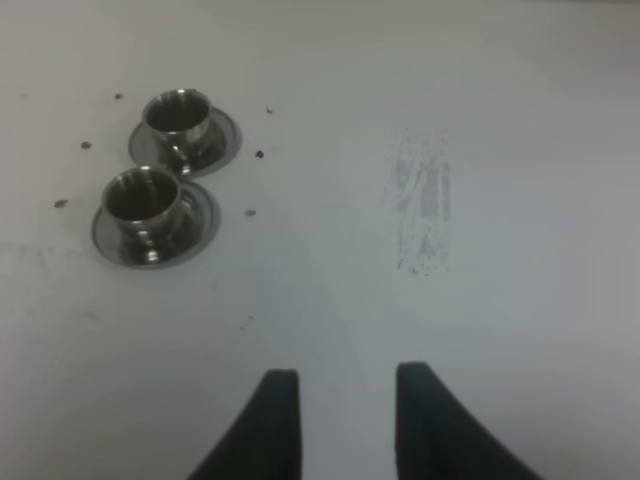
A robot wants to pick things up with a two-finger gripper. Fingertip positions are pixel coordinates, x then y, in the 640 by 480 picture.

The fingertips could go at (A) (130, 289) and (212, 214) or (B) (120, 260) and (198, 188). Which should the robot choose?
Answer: B

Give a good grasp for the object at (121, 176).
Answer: [[88, 225], [195, 190]]

